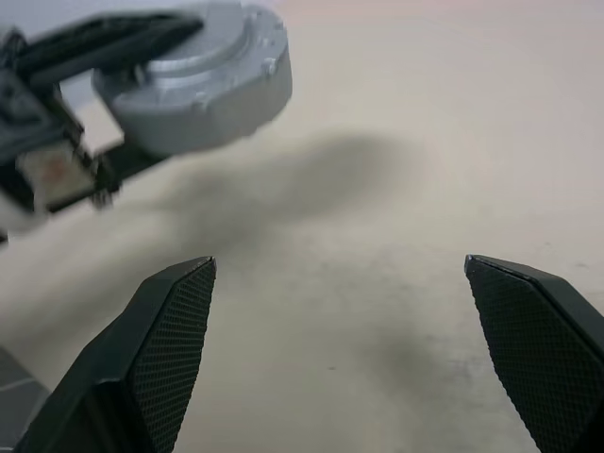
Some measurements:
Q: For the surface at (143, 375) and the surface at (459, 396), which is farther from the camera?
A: The surface at (459, 396)
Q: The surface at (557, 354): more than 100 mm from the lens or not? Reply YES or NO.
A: NO
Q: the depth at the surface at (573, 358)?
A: 62 mm
